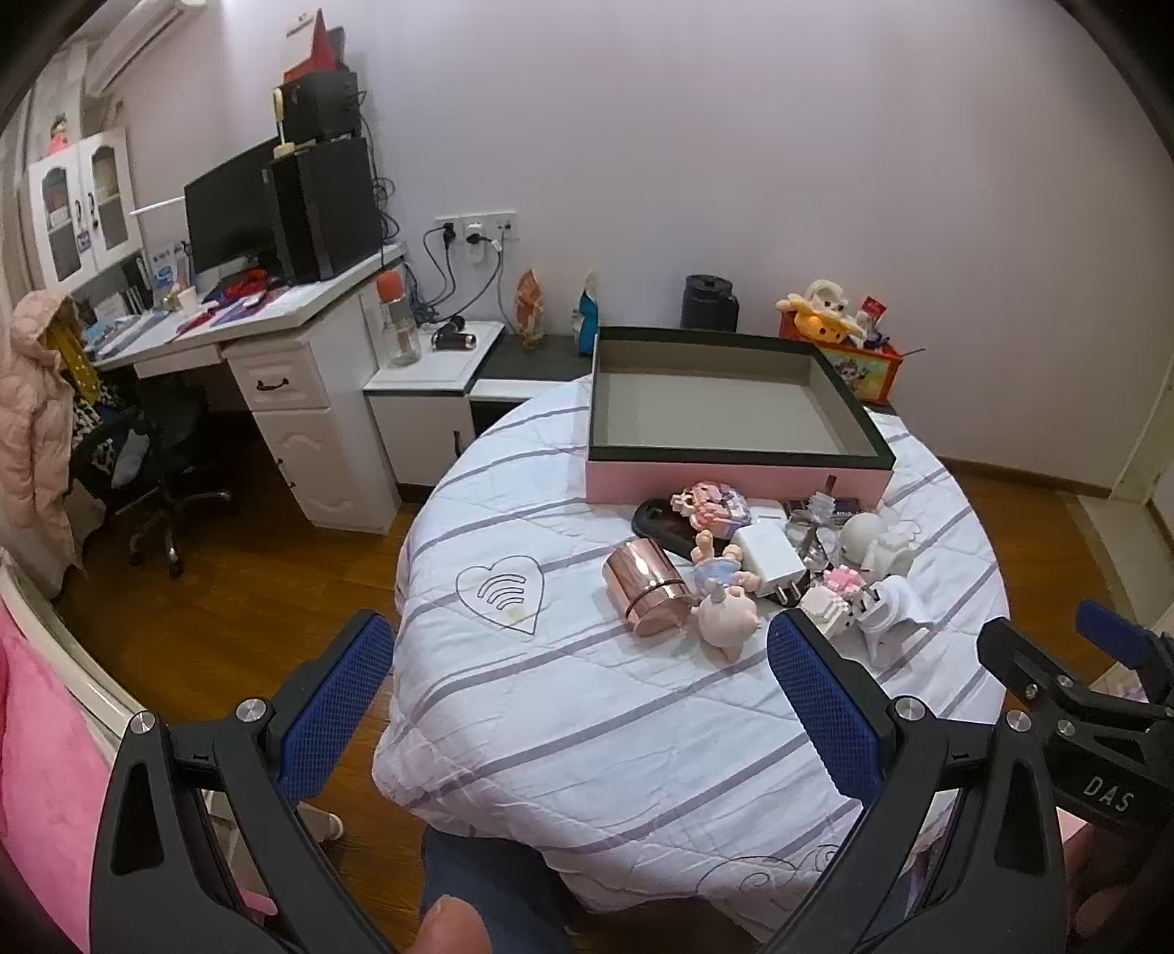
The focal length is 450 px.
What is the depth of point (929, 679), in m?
0.237
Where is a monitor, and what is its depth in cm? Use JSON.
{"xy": [242, 227], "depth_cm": 98.5}
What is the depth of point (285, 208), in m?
0.792
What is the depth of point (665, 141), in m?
0.918
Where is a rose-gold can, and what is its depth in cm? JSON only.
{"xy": [650, 594], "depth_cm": 27.7}
